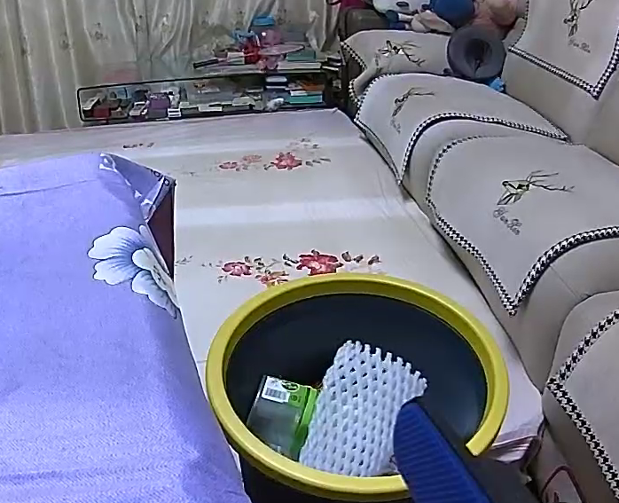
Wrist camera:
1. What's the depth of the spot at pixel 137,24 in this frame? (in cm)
266
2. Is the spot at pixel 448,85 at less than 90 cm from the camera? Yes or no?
No.
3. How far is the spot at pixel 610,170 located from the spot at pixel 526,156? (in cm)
25
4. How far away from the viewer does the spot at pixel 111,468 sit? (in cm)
26
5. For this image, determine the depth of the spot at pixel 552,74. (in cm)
174
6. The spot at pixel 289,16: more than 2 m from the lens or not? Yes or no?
Yes.
